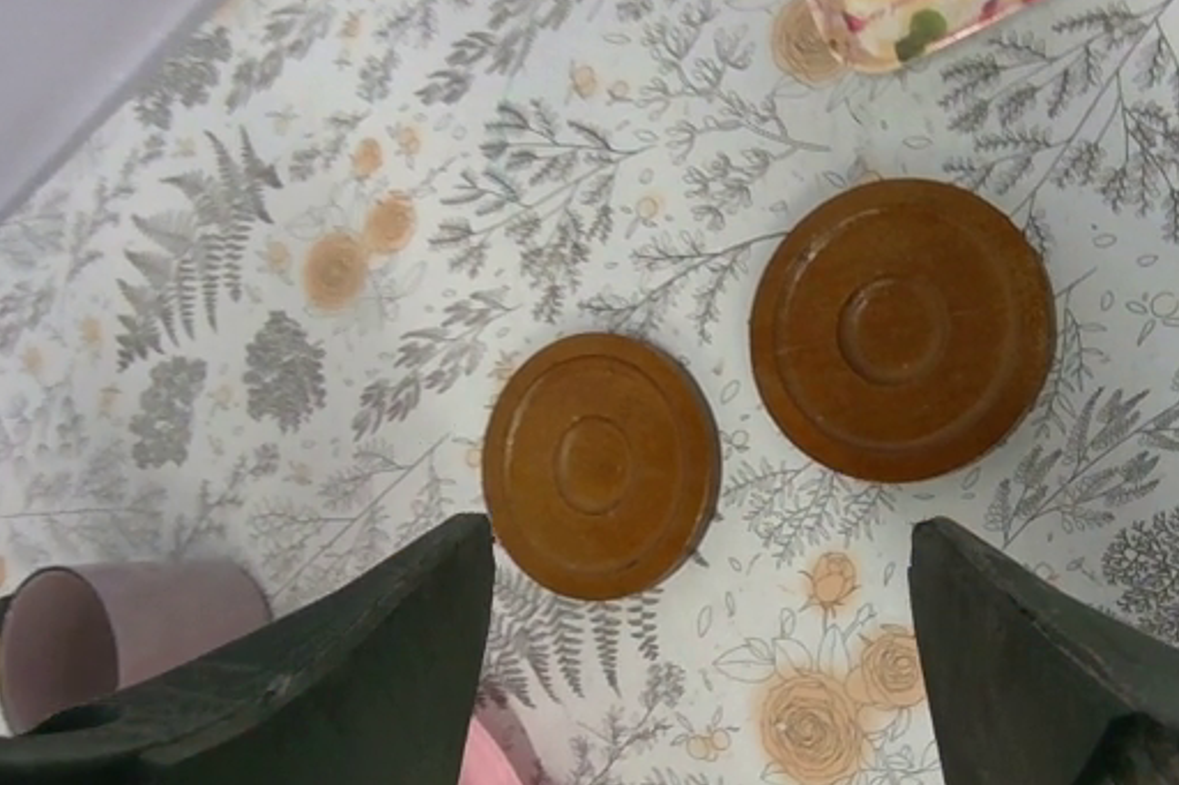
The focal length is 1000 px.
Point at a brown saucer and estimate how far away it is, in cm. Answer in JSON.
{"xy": [901, 316], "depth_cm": 35.6}
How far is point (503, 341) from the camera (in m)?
0.442
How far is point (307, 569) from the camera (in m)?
0.488
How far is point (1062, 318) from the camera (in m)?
0.339
